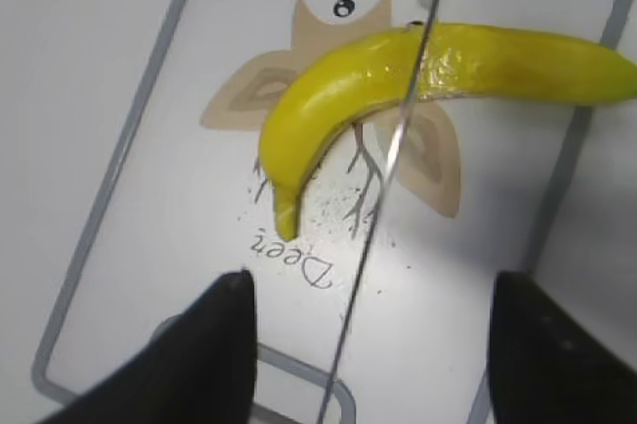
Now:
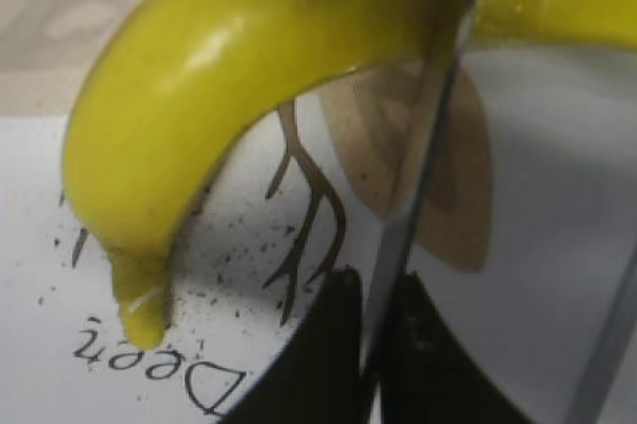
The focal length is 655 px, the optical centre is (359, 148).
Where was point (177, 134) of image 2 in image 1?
[308, 125]
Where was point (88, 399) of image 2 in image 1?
[255, 272]
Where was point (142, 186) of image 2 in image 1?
[292, 147]
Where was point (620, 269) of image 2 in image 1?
[529, 220]
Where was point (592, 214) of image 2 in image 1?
[512, 189]
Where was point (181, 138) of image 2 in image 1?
[309, 127]
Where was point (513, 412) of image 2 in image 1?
on the gripper
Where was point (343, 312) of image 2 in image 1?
on the gripper
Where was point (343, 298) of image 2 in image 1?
on the gripper
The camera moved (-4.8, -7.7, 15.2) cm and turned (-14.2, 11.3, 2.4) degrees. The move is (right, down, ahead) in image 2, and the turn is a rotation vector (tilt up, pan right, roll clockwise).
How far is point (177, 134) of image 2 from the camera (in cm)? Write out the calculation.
In image 1: (308, 125)
Lens distortion: small
Without the rotation = (308, 125) rotated by (14.2, -11.3, -2.4) degrees = (164, -42)
Disparity in y = -42 − 134 = -176 px
Pixels from centre = -42 − 148 = -190 px
Depth = (focal length × move down − pixels from centre × move ahead) ÷ disparity = (655 × (-7.7) − (-190) × 15.2) ÷ (-176) = (-5043.5 − (-2888)) ÷ (-176) = -2155.5 ÷ (-176) = 12.2 cm
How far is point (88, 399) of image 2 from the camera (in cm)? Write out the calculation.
In image 1: (255, 272)
Lens distortion: small
Without the rotation = (255, 272) rotated by (14.2, -11.3, -2.4) degrees = (121, 117)
Disparity in y = 117 − 399 = -282 px
Pixels from centre = 117 − 148 = -31 px
Depth = (focal length × move down − pixels from centre × move ahead) ÷ disparity = (655 × (-7.7) − (-31) × 15.2) ÷ (-282) = (-5043.5 − (-471.2)) ÷ (-282) = -4572.3 ÷ (-282) = 16.2 cm
